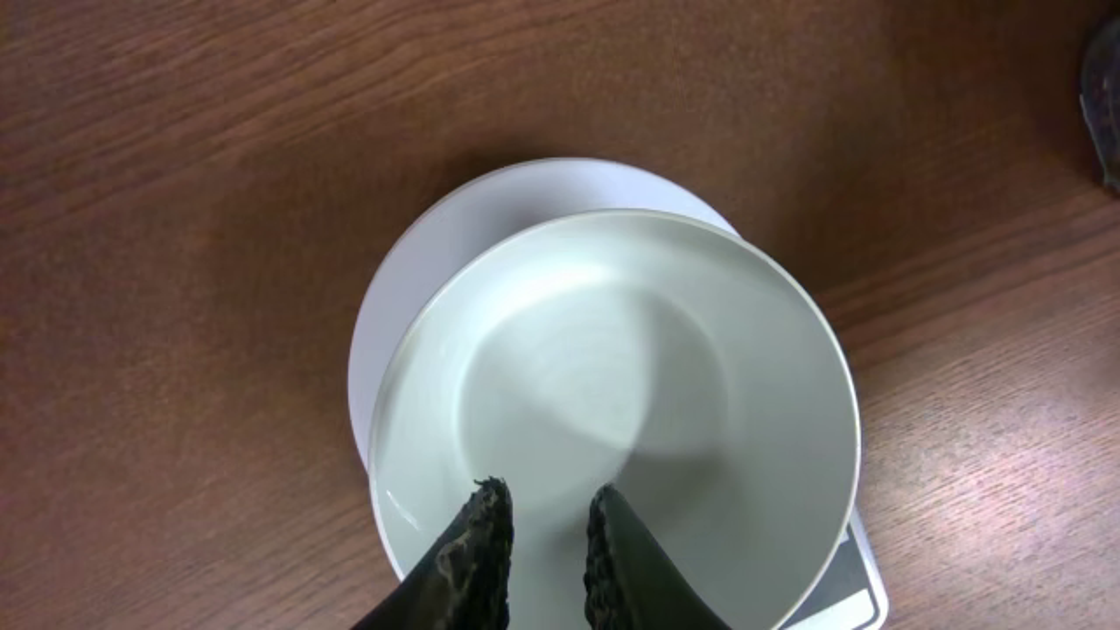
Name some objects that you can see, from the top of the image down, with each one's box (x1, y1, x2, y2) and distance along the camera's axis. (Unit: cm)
white kitchen scale: [348, 158, 889, 630]; 17.7 cm
white bowl: [369, 210, 859, 630]; 18.3 cm

